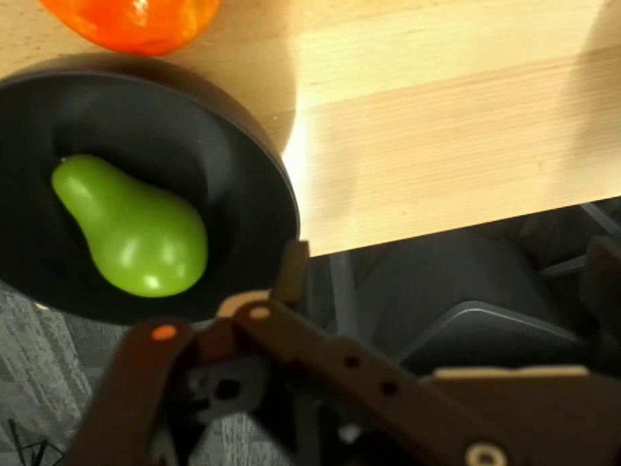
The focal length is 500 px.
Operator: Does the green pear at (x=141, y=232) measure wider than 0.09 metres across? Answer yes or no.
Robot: No
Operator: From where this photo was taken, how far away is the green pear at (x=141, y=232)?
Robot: 24.9 centimetres
